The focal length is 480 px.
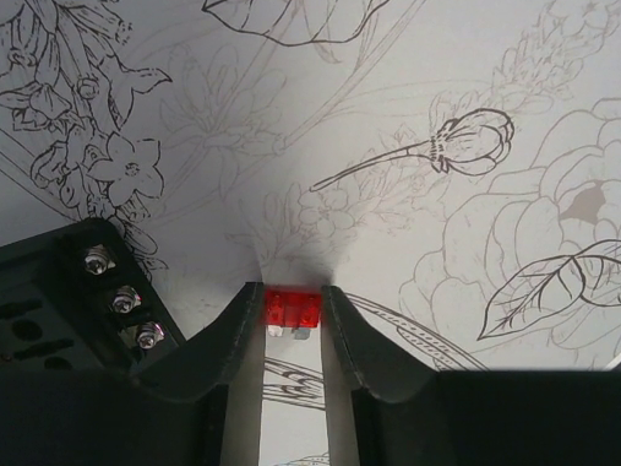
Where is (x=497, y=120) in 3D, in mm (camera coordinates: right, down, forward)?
(49, -29, 126)

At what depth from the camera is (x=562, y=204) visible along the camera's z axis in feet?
0.46

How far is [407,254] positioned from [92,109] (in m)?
0.10

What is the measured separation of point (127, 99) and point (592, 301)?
0.16 meters

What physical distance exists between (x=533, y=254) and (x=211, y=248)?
0.10 m

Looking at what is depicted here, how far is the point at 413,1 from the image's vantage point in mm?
110

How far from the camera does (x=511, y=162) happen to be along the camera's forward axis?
0.435 feet

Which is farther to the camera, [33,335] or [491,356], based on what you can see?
[491,356]

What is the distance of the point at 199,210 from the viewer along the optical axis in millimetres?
136

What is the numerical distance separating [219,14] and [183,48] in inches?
0.47

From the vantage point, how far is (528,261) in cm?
15.1

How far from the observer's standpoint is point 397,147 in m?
0.13

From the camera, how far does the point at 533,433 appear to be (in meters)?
0.03

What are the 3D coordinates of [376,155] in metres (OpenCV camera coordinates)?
(0.018, -0.021, 0.130)

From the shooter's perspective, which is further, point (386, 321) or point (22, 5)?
point (386, 321)

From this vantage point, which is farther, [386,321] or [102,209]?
[386,321]

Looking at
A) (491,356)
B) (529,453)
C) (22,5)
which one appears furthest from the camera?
(491,356)

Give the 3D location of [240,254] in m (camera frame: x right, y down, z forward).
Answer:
(-0.021, 0.006, 0.145)

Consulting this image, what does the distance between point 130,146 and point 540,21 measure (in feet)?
0.35

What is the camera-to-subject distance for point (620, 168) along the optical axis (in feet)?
0.44

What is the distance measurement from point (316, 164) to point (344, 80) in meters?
0.02

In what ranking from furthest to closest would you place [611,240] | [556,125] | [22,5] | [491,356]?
[491,356] → [611,240] → [556,125] → [22,5]

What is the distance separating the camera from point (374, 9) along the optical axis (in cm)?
11.0
